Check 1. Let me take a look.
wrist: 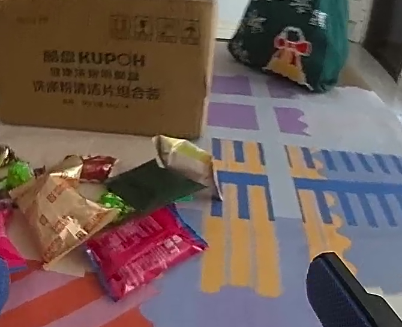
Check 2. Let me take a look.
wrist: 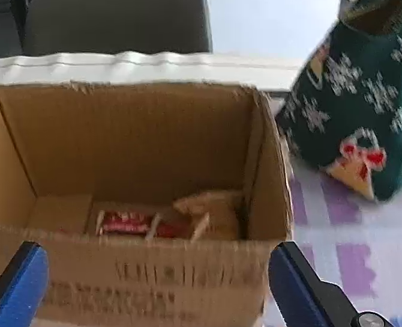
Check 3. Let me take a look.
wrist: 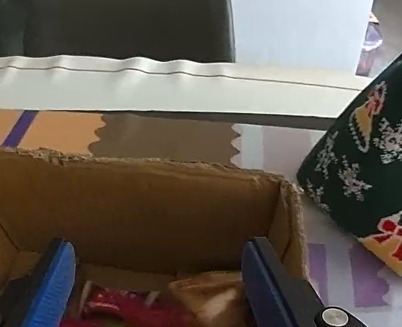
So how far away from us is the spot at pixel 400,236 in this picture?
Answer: Approx. 11.1 in
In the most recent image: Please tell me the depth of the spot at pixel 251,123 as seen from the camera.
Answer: Approx. 18.7 in
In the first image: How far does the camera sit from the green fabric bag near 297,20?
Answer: Approx. 18.6 in
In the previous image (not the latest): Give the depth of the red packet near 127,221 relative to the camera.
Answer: Approx. 14.0 in
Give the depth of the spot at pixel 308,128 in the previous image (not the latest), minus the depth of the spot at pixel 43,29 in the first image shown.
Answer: 3.1 in
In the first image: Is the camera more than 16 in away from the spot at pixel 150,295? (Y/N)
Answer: N
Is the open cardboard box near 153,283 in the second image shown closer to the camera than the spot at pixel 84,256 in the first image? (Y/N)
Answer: Y
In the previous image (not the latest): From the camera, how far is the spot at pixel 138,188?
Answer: Approx. 14.4 in
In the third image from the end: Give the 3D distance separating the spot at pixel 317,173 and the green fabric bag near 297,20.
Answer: Approx. 9.1 in
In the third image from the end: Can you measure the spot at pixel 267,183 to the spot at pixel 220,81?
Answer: Approx. 8.9 in
